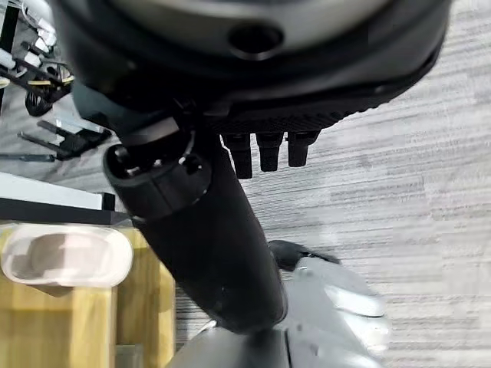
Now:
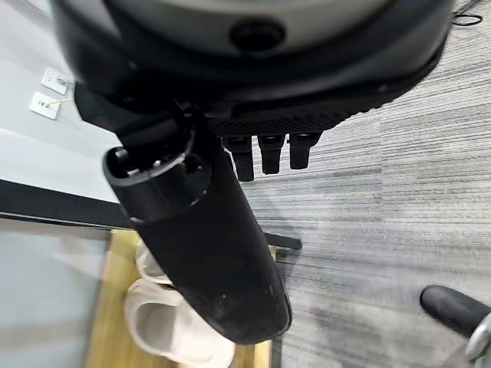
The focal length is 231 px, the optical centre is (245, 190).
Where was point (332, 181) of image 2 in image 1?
hidden
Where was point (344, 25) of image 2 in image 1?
on the gripper
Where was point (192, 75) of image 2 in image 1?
on the gripper
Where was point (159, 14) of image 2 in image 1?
on the gripper
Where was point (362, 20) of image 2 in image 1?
on the gripper
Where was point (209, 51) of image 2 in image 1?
on the gripper
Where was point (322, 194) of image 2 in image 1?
hidden
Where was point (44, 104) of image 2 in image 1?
out of view
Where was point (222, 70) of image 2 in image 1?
on the gripper
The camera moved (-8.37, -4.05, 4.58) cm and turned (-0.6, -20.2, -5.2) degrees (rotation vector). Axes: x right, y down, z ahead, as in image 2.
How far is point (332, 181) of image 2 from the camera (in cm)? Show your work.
Match in image 1: hidden, so can't triangulate
Depth ≈ 62.4 cm
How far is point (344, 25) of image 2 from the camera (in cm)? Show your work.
Match in image 1: it moves with the camera, so can't triangulate
Depth ≈ 4.0 cm
